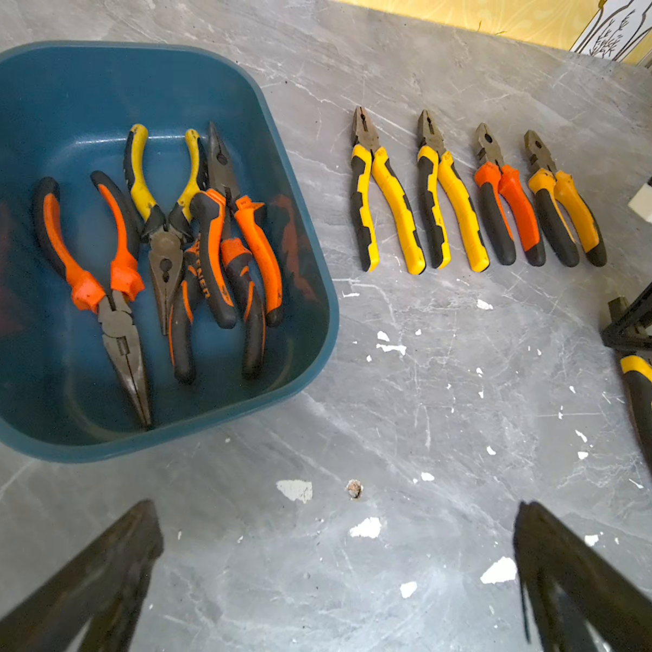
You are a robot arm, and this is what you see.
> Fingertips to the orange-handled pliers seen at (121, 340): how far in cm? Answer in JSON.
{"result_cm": 17.3}
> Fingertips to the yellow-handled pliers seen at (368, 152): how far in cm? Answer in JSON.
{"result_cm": 30.2}
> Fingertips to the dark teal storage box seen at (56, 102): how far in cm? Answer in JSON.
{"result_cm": 30.0}
